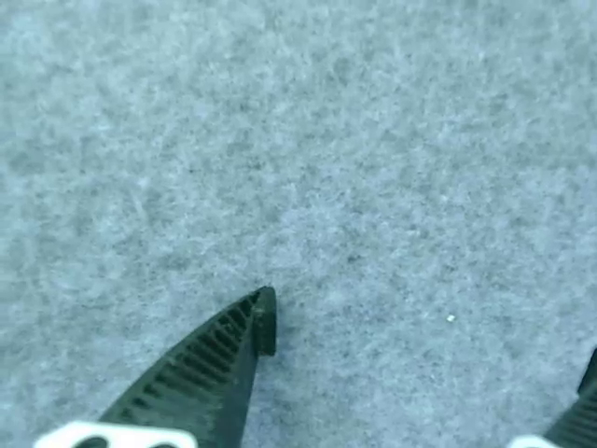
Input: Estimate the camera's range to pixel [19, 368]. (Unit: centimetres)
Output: 11.8 cm.
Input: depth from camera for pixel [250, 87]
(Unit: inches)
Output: 4.8 in.
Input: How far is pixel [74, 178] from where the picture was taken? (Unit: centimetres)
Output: 12.0 cm.
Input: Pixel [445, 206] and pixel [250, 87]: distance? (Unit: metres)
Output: 0.066 m.
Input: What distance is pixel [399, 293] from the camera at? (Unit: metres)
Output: 0.121 m.
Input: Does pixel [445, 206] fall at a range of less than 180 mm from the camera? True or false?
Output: True.
